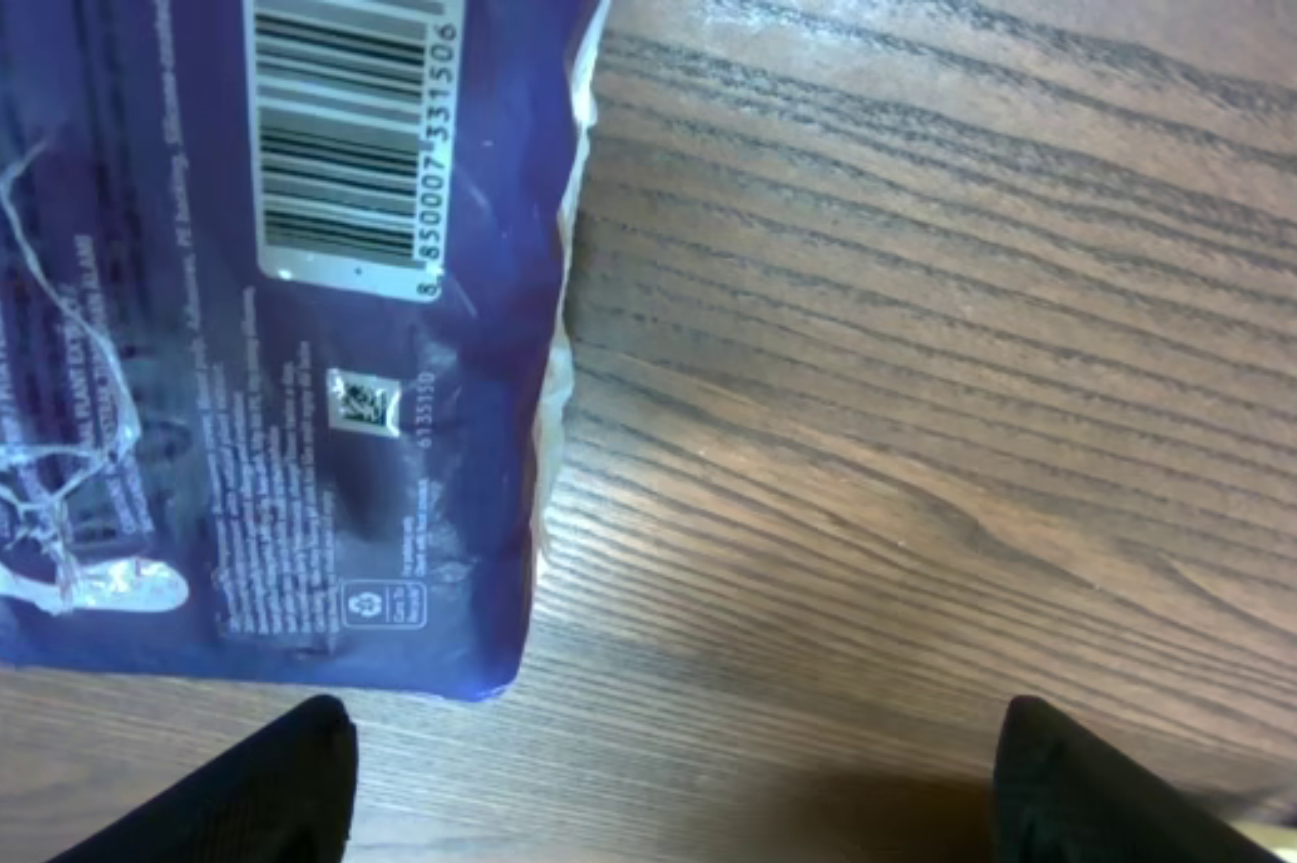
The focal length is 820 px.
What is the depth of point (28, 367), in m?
0.09
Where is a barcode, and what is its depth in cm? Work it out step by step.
Position in the image: (352, 58)
Endpoints: (254, 150), (450, 150)
Apparent span = 450 − 254 = 196 px
Actual span ≈ 1.8 cm
Depth = focal length × actual span / apparent span = 820 × 1.8 / 196 = 7.5 cm
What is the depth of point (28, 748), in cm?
20.8
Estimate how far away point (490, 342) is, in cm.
9.4
